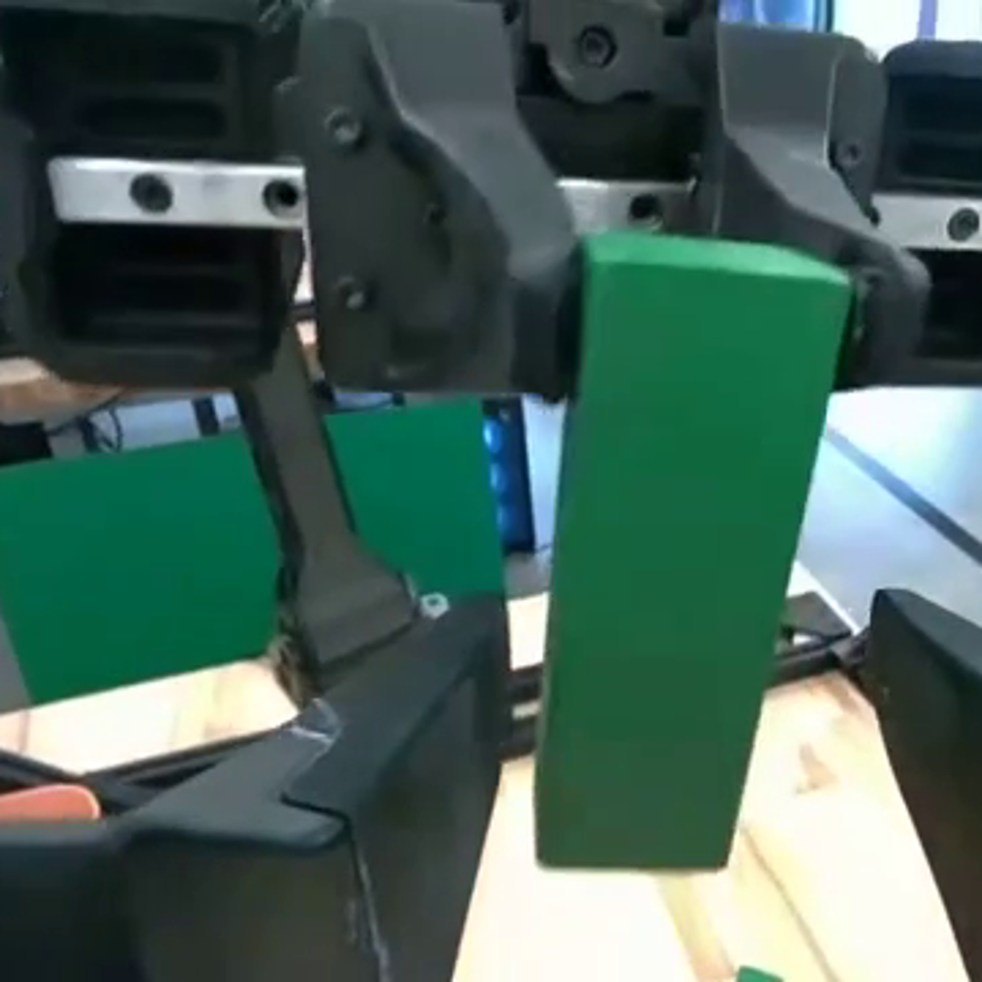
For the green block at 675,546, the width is 1 in.
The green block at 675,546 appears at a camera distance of 4 in.
